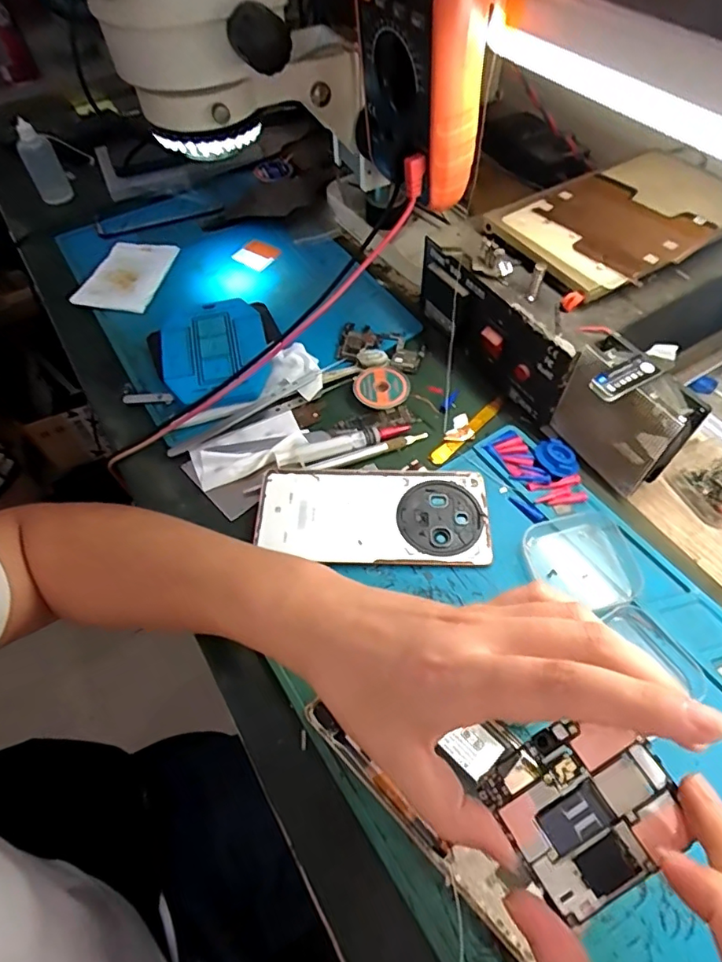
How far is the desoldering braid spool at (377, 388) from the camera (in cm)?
45.0
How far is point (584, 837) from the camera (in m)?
0.210
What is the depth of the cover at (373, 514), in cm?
38.3
